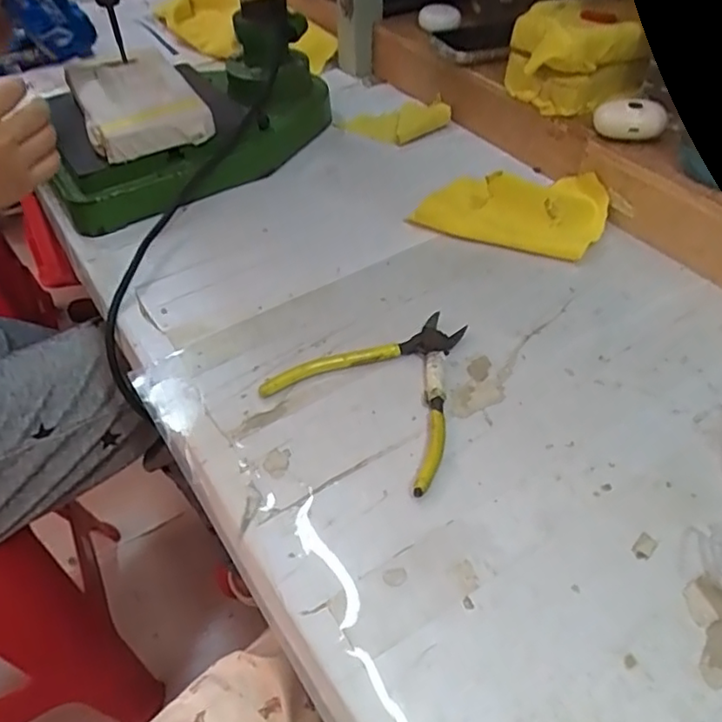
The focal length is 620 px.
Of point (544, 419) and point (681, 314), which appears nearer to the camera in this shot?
point (544, 419)

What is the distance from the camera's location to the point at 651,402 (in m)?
0.426

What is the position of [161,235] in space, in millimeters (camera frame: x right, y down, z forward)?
(-179, -113, 557)

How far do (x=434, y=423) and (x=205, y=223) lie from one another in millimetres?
311

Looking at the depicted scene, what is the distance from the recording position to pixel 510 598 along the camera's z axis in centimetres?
33.3

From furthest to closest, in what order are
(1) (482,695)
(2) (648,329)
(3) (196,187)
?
1. (3) (196,187)
2. (2) (648,329)
3. (1) (482,695)

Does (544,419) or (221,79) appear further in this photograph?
(221,79)

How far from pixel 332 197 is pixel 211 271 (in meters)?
0.156

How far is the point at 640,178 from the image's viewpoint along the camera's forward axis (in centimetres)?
53.9

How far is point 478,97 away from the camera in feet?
2.261

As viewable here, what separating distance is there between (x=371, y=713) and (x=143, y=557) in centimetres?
96.0

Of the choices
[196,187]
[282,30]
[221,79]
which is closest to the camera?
[196,187]

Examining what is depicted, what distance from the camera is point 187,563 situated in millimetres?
1135

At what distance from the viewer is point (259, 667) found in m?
0.499

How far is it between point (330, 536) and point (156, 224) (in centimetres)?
35.0

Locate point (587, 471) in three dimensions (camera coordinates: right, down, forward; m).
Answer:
(0.142, 0.069, 0.388)

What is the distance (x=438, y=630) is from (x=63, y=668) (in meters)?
0.731

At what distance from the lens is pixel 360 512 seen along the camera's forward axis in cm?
36.9

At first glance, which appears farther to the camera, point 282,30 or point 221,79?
point 221,79

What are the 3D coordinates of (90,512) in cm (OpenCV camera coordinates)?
(-50.6, 28.4, 115.9)

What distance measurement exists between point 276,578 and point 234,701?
20.7 cm

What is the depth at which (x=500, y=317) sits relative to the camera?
0.486 m

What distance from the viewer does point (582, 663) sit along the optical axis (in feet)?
1.018
